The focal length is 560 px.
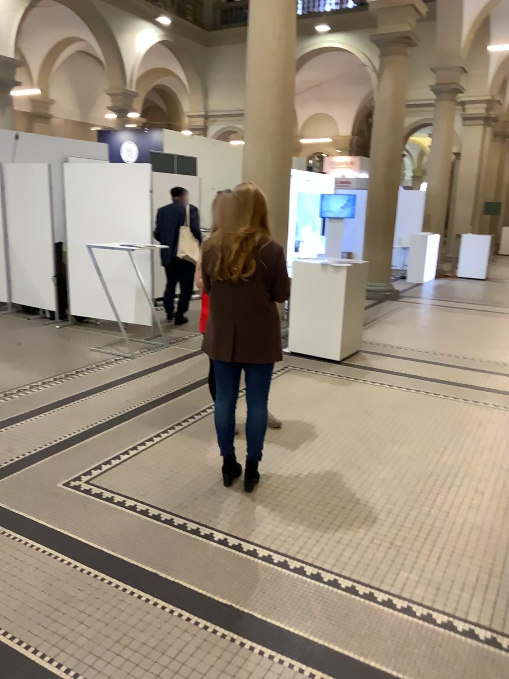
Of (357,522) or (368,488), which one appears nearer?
(357,522)

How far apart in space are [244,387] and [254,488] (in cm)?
58

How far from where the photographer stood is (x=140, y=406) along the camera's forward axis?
170 inches

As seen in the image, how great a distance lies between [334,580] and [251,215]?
5.77 ft

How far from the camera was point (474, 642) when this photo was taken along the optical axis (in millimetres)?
2107

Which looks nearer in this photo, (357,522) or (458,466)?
(357,522)

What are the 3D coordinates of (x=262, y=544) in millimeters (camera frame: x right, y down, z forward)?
(32, 969, 2654)

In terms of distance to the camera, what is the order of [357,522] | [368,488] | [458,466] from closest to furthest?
[357,522] → [368,488] → [458,466]

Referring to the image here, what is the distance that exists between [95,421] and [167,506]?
51.3 inches

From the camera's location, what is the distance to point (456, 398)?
15.8 feet

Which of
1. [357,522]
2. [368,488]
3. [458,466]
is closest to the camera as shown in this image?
[357,522]

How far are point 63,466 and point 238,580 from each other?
145 cm

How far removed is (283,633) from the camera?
6.89 ft

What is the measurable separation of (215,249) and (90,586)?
5.43 ft

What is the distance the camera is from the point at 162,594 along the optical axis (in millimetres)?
2301

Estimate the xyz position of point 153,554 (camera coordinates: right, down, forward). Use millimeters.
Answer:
(-460, 979, 2551)

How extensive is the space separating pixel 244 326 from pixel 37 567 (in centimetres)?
145

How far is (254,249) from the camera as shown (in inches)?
112

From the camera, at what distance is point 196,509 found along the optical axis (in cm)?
292

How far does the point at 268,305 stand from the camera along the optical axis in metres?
2.92

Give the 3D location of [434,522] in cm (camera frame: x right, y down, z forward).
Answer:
(92, 95, 289)

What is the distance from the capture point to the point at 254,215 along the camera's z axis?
287 cm
